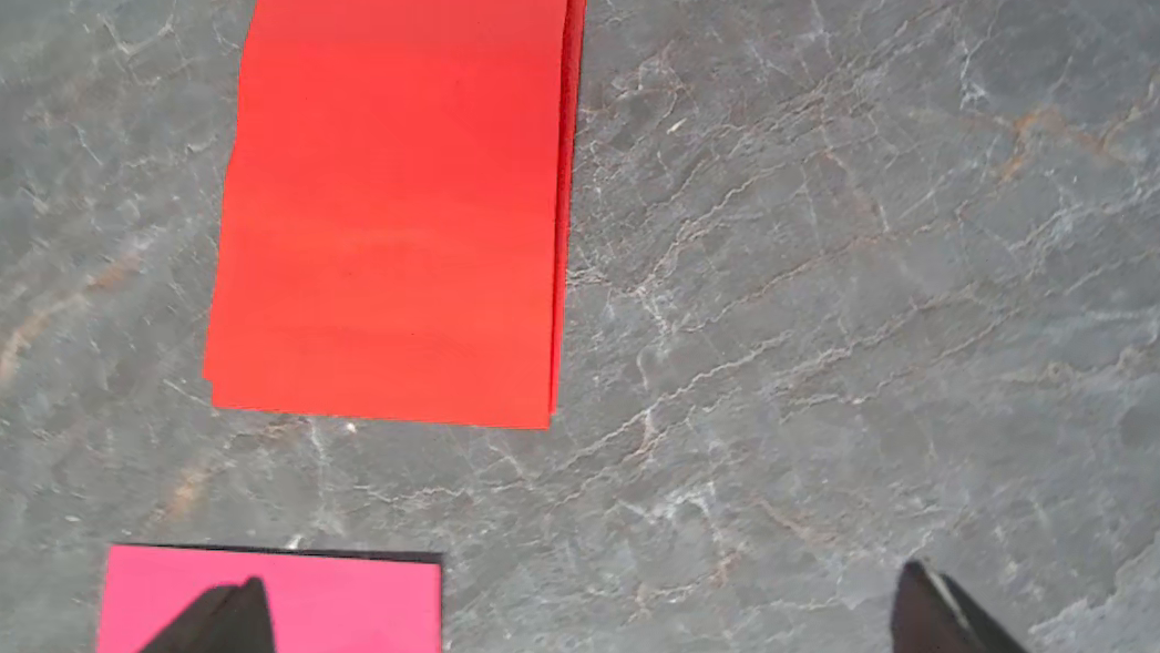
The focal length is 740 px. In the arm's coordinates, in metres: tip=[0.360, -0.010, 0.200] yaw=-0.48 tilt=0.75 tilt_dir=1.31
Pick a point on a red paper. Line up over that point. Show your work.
Red paper: at (397, 154)
Where the gripper would land: (669, 513)
Offset right in the picture ≈ -0.113 m
Offset up in the picture ≈ 0.135 m
Picture right, in the arm's axes = (cos(yaw), sin(yaw)) = (cos(-0.48), sin(-0.48)) = (0.887, -0.462)
Picture up, in the arm's axes = (-sin(yaw), cos(yaw)) = (0.462, 0.887)
Move = offset right · picture right + offset up · picture up = -0.113 · (0.887, -0.462) + 0.135 · (0.462, 0.887) = (-0.038, 0.172) m
Target = tip + move = (0.360, -0.010) + (-0.038, 0.172) = (0.322, 0.162) m
Distance to move = √((-0.038)² + 0.172²) = 0.176 m
Already lined up (within 0.02 m)? 0.176 ≥ 0.02, so no
